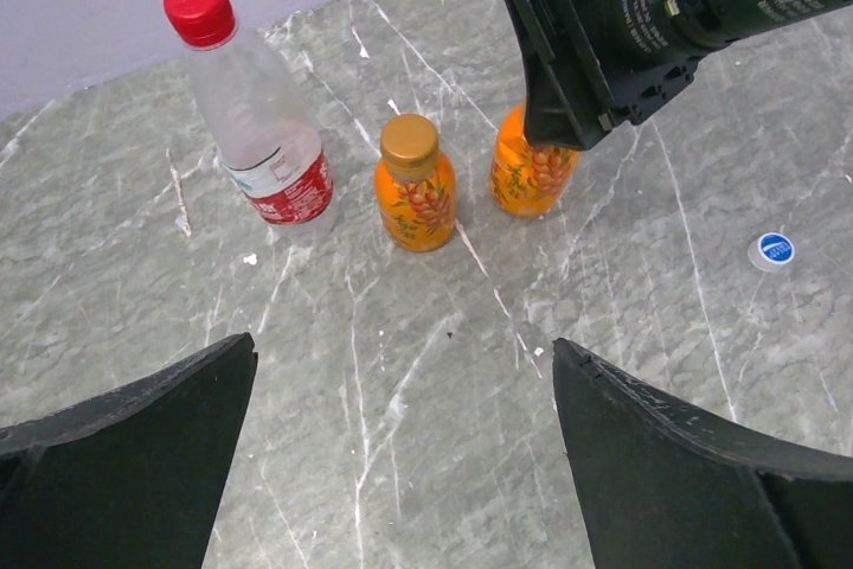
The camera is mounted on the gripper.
Question: To slide the orange bottle at (416,180) away from the red cap at (200,30), which way do I push it, right or left, from the camera's view?
Answer: Right.

Question: If this photo were cropped to just its right half, would most of the red cap at (200,30) survive the crop?
Answer: No.

